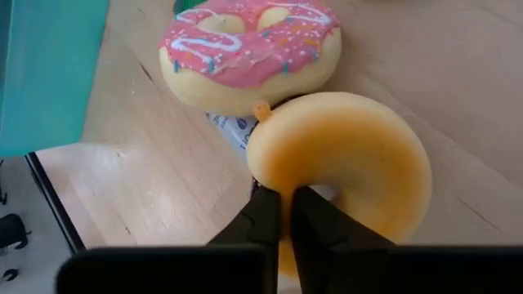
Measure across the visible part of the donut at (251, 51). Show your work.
Physical span ≈ 7.2 cm
Opposite edges: (159, 57), (338, 57)
Span in the image = 338 - 159 = 179 px
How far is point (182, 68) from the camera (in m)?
0.10
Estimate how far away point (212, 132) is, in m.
0.19
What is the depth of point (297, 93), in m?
0.10
